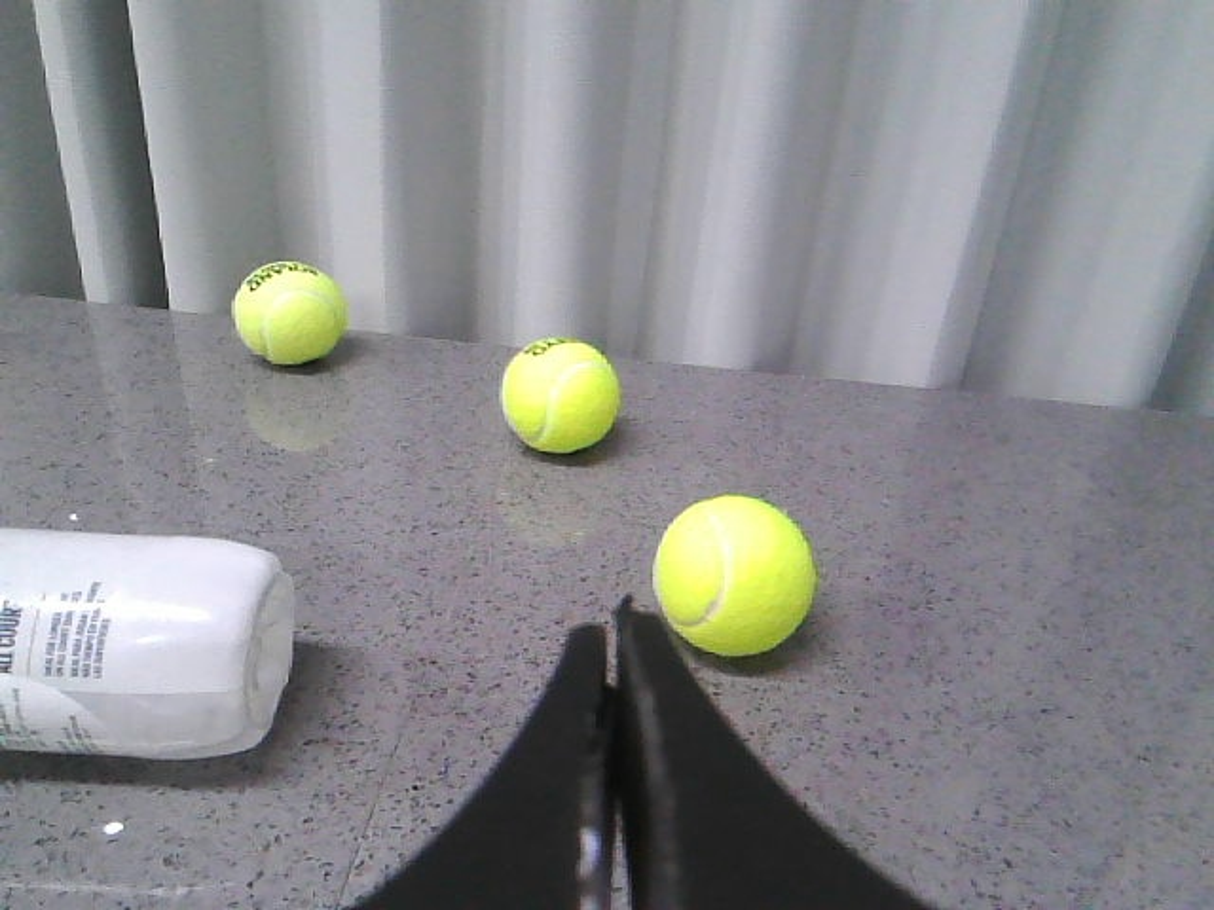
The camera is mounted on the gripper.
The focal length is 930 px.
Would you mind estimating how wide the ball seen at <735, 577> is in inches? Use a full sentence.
To grasp the ball seen at <735, 577>, the gripper must open about 2.6 inches.
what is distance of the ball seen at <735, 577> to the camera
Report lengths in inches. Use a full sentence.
The camera is separated from the ball seen at <735, 577> by 14.5 inches.
